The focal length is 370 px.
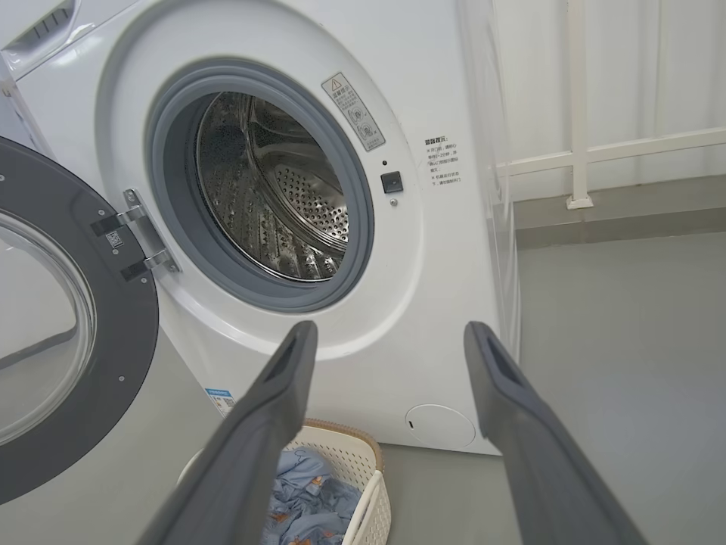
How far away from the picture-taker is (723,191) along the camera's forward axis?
925mm

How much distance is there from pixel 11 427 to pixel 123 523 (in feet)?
1.059

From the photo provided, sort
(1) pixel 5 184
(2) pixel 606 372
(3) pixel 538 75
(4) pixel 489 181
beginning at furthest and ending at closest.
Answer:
(3) pixel 538 75, (2) pixel 606 372, (1) pixel 5 184, (4) pixel 489 181

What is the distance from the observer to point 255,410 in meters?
0.071

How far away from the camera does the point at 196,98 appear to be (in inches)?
17.01

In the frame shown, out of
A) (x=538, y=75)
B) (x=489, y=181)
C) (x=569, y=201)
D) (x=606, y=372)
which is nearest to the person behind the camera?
(x=489, y=181)

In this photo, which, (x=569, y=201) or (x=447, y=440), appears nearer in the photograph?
(x=447, y=440)

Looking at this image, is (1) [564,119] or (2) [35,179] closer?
(2) [35,179]

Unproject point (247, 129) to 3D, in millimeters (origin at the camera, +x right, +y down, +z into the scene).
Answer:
(-221, -274, 723)

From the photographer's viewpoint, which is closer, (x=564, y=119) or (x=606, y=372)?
(x=606, y=372)

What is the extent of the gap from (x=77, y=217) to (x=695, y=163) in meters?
1.429

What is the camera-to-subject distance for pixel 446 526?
49.7cm

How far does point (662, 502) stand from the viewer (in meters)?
0.439

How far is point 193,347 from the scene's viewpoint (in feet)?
2.179

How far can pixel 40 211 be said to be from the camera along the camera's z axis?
451 mm

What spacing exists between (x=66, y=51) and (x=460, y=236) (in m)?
0.507

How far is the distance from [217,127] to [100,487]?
0.738m

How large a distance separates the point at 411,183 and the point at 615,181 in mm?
1007

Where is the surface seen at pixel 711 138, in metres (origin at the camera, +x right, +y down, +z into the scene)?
(0.875, -0.338, 0.862)

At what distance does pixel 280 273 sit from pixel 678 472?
64.3 centimetres

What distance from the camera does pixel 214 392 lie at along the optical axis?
726 mm

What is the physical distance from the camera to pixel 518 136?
1.028 metres

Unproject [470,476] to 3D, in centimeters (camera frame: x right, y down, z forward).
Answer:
(16.2, 30.9, 54.8)
